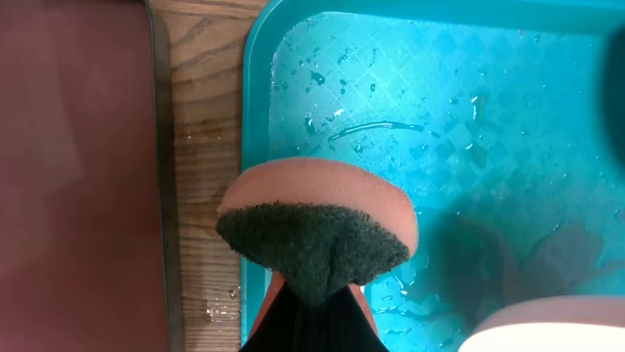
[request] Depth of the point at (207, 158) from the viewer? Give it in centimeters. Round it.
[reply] Depth: 19 cm.
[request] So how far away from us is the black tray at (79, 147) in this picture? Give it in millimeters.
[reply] I'd say 183 mm.
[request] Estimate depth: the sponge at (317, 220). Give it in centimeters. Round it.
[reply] I'd estimate 7 cm.
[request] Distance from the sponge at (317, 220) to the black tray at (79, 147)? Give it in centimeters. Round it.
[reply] Straight line: 18 cm.
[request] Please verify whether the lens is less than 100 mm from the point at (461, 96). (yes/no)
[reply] No
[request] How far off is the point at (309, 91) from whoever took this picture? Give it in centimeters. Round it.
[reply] The camera is 19 cm from the point at (309, 91).
